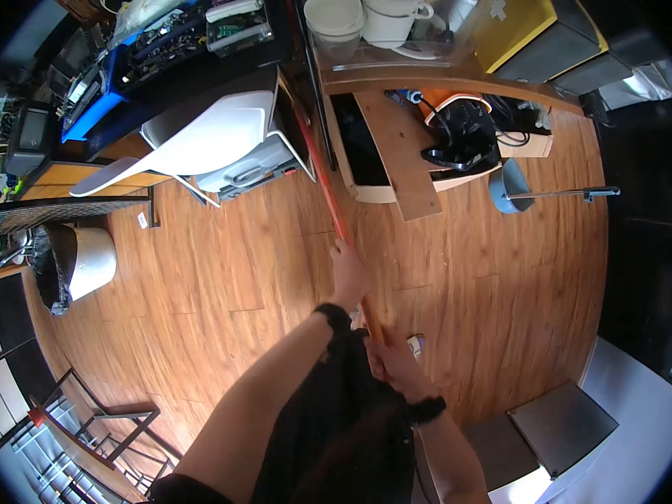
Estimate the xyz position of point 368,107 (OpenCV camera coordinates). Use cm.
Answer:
(9.0, -39.4, 62.0)

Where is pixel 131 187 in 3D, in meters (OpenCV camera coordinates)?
(-0.933, -0.310, 0.879)

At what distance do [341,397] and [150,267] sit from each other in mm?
1236

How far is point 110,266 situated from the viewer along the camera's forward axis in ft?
3.636

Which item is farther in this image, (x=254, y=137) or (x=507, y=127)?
(x=507, y=127)

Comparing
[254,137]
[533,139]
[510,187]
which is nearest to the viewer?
[254,137]

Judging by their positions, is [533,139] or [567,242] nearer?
[533,139]

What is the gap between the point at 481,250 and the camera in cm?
108.4

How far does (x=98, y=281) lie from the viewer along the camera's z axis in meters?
1.086

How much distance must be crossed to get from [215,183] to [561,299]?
1879 millimetres

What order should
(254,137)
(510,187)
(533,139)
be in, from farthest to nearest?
(510,187)
(533,139)
(254,137)

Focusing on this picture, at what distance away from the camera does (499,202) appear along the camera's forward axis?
102.4cm

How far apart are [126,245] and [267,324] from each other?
3.136 feet

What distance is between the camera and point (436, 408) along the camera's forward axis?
0.313 metres

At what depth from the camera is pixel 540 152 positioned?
31.10 inches

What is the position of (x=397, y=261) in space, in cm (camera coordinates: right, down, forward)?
(26.4, 3.8, 109.2)

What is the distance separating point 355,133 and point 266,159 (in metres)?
0.356

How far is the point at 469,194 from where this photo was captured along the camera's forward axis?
3.399 ft

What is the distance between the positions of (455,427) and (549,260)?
1.309 metres

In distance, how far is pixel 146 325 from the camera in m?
1.188

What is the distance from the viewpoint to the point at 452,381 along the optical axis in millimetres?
1140

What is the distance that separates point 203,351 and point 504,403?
1827mm

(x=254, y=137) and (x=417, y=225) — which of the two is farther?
(x=417, y=225)
